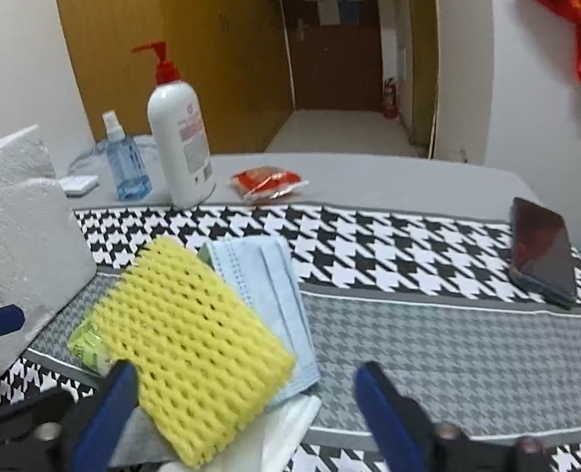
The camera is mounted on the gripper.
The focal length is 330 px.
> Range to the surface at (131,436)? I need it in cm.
About 11.5 cm.
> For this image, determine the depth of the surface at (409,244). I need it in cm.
About 28.9 cm.
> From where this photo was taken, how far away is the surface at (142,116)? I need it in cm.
About 139.0 cm.
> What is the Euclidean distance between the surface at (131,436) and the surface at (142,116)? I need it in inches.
About 62.1 in.
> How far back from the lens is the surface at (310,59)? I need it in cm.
About 333.9 cm.
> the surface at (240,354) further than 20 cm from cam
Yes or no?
No.
